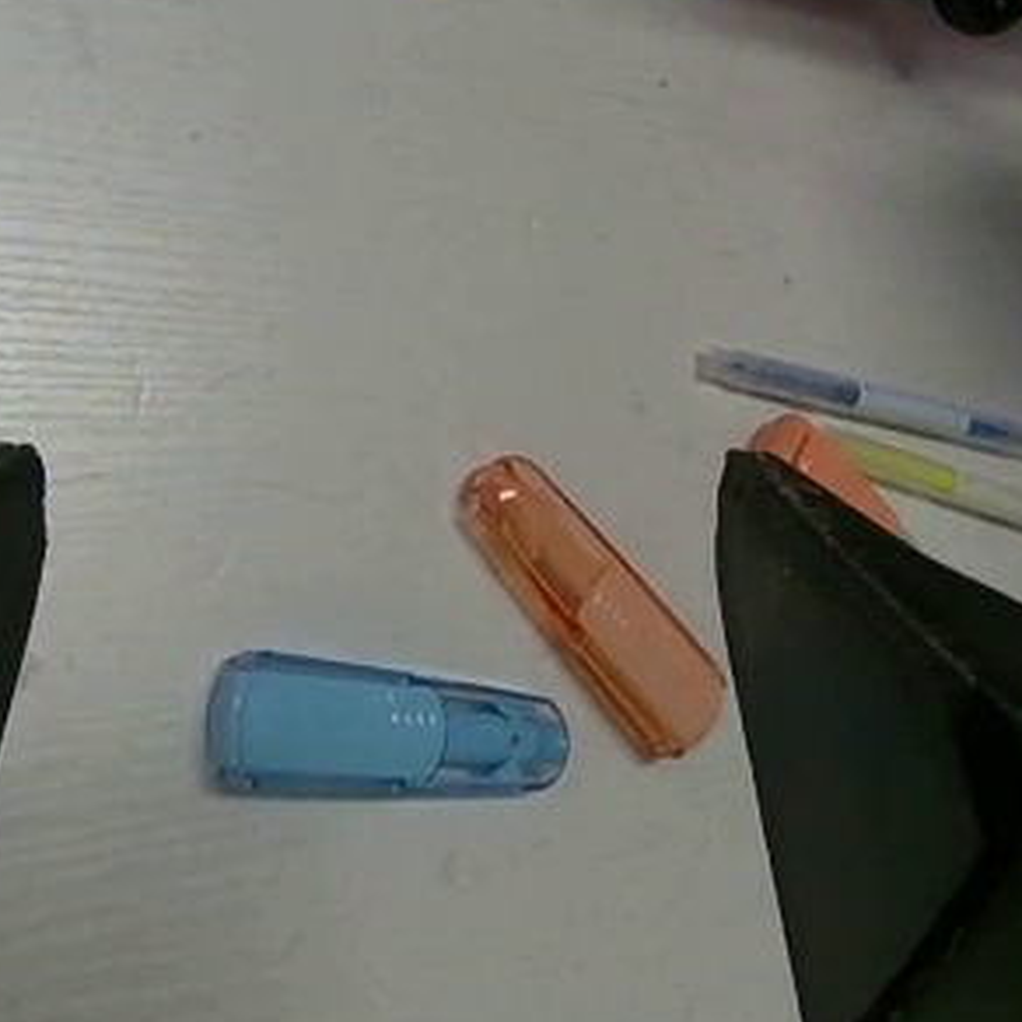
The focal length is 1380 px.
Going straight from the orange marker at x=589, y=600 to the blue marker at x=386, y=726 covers 6.1cm.
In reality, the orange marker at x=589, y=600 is 2.7cm wide.
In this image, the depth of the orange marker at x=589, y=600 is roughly 31.9cm.
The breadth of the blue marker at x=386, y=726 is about 2.7cm.
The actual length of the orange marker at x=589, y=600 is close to 8.7cm.
